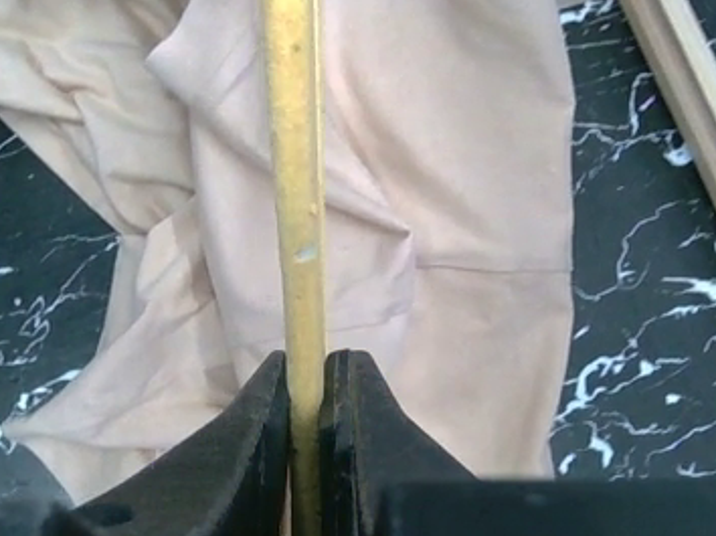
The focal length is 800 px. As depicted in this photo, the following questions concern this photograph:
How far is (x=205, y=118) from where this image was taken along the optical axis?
1.043 ft

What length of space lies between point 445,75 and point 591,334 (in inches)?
6.52

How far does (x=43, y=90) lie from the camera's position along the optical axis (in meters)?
0.392

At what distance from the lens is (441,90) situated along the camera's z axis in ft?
1.171

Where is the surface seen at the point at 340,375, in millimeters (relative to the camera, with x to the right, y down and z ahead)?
(-3, 17, 128)

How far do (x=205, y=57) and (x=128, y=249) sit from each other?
14.0 cm

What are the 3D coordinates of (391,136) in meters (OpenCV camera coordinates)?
(0.015, -0.060, 0.366)

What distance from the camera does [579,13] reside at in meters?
0.467

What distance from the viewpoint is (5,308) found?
16.18 inches

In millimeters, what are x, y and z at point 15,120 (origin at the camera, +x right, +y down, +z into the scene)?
(-177, -76, 411)

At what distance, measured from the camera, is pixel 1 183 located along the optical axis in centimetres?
42.5

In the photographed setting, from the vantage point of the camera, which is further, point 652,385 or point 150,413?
point 652,385

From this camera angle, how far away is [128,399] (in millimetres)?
371

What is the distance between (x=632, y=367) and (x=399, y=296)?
0.150m

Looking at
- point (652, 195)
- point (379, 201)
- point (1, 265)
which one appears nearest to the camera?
point (379, 201)

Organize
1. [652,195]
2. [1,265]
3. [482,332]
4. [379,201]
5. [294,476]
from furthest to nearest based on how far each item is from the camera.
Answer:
[652,195], [1,265], [482,332], [379,201], [294,476]

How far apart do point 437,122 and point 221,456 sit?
286 millimetres

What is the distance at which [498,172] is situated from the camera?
36.6 centimetres

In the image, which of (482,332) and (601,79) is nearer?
(482,332)

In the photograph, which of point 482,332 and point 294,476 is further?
point 482,332

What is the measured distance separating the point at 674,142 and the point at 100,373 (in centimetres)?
33.5

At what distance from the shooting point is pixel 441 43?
0.349 meters

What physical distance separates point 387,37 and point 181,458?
0.939ft
